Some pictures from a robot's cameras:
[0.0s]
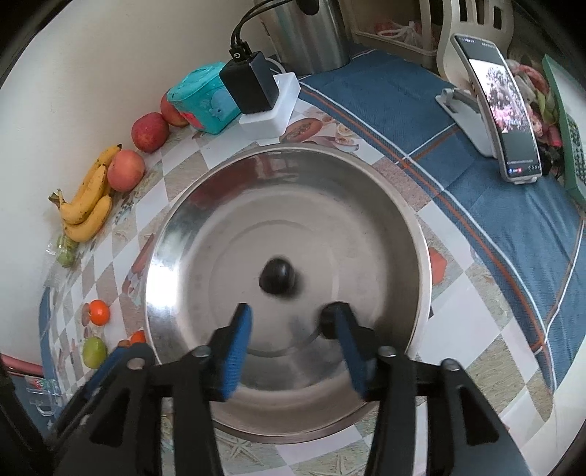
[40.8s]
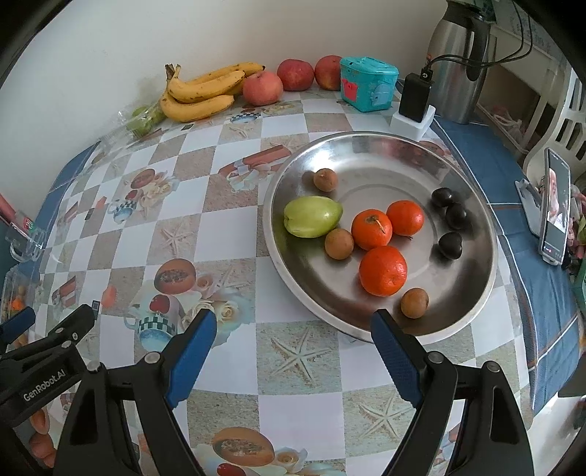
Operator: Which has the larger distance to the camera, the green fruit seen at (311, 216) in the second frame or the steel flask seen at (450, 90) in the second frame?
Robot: the steel flask
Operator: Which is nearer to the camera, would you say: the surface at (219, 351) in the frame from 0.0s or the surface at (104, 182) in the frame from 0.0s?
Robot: the surface at (219, 351) in the frame from 0.0s
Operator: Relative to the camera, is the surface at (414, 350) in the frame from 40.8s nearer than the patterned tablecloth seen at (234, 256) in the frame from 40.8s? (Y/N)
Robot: Y
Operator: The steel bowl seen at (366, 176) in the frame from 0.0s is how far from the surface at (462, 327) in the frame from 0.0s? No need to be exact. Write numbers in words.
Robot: one hundred thirty-four millimetres
